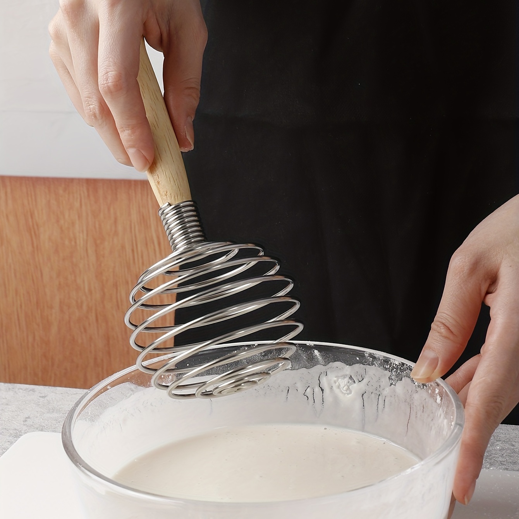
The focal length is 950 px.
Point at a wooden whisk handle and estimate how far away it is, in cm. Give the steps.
Location: (163, 140)
Edge pixels: (143, 38), (174, 203)
Size in the image = √((174 - 143)² + (203 - 38)²) = 168 px
Real size ≈ 8.6 cm
Depth = focal length · real size / size in the image = 950 · 8.6 / 168 = 48.6 cm
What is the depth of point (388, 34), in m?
0.719
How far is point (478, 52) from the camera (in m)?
0.707
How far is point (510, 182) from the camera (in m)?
0.729
